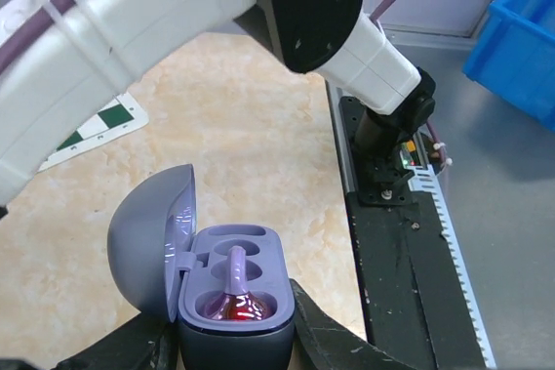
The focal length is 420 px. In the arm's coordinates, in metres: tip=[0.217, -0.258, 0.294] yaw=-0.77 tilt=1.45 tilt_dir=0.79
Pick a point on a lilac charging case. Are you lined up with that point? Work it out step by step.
Lilac charging case: at (167, 261)
Where the gripper would land if lowered vertically: (236, 289)
Gap right in the picture ≈ -0.019 m
Gap up in the picture ≈ -0.017 m, ignoring height (the point only appears above the landing spot because of the viewpoint)
Picture right, in the arm's axes = (cos(yaw), sin(yaw)) = (cos(-0.77), sin(-0.77)) = (0.718, -0.696)
Picture up, in the arm's axes = (-sin(yaw), cos(yaw)) = (0.696, 0.718)
Move = gap right × picture right + gap up × picture up = -0.019 × (0.718, -0.696) + (-0.017) × (0.696, 0.718) = (-0.025, 0.001) m
Target = tip + move = (0.217, -0.258) + (-0.025, 0.001) = (0.192, -0.257) m
Length of the move = √((-0.025)² + 0.001²) = 0.025 m
Lined up (within 0.02 m)? 0.025 ≥ 0.02, so no
